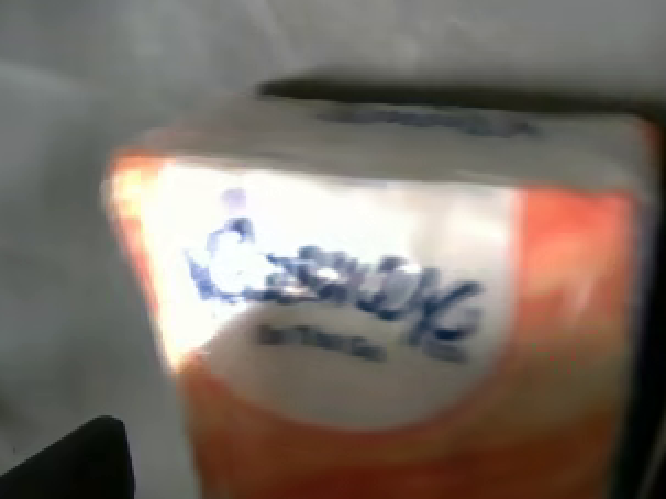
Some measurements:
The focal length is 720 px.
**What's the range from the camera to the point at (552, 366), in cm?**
Around 6.7 cm.

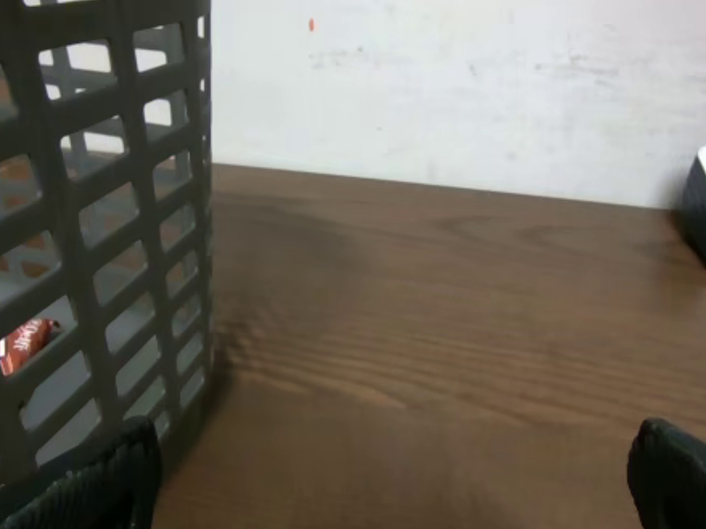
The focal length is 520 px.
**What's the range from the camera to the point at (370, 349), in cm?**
Around 36.0 cm.

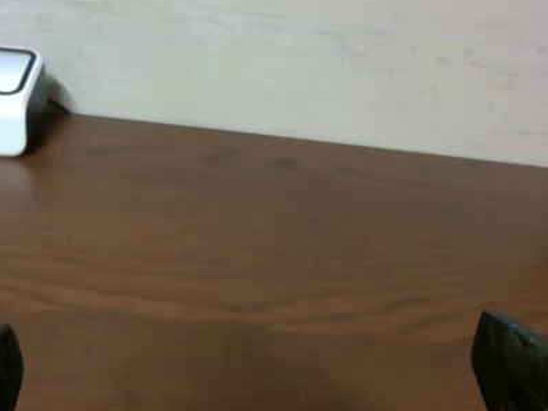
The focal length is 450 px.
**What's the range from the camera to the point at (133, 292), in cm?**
Around 32.1 cm.

